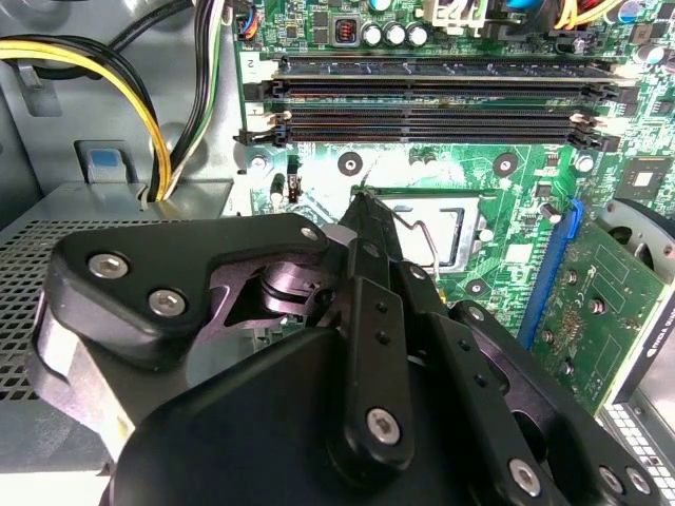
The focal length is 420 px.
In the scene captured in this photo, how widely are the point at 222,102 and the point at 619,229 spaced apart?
7.40 inches

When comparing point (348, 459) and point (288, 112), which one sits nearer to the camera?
point (348, 459)

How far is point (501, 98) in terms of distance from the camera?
184 millimetres

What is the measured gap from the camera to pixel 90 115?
19.5cm

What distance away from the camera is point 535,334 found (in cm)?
24.7

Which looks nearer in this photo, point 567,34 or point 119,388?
point 119,388

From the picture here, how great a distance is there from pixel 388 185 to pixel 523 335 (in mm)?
134

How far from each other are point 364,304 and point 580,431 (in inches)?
2.17

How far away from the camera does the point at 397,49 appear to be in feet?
0.566

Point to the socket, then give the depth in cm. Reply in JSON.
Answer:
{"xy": [447, 227], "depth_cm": 21.6}

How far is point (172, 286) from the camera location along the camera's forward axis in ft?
0.246

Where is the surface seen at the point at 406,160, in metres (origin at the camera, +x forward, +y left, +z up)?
(0.200, -0.034, 0.043)

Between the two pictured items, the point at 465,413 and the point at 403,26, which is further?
the point at 403,26

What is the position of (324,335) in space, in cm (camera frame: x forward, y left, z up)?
(8.9, 0.3, -1.8)

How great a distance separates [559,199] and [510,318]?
8.2 cm

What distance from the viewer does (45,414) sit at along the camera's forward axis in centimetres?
9.6

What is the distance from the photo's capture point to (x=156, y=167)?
178mm

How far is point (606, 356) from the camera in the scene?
0.606ft
